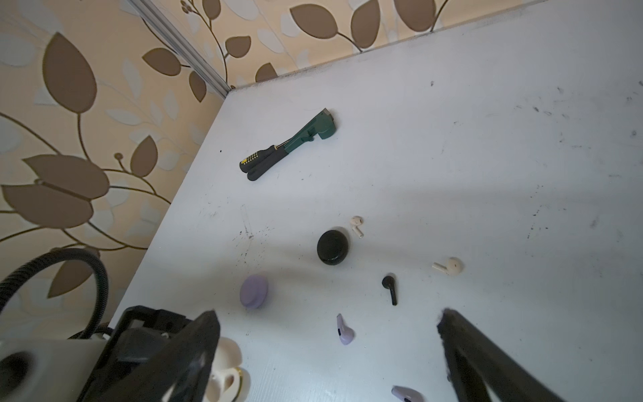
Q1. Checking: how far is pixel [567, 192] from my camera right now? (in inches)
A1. Estimated at 10.0 in.

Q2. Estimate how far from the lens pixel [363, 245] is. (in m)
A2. 0.332 m.

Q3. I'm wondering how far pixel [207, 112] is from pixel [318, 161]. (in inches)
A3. 22.0 in

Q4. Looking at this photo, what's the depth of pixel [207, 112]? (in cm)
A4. It's 77.5 cm away.

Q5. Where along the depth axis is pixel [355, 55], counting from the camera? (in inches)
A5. Close to 21.4 in.

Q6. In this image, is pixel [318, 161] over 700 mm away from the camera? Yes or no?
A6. no

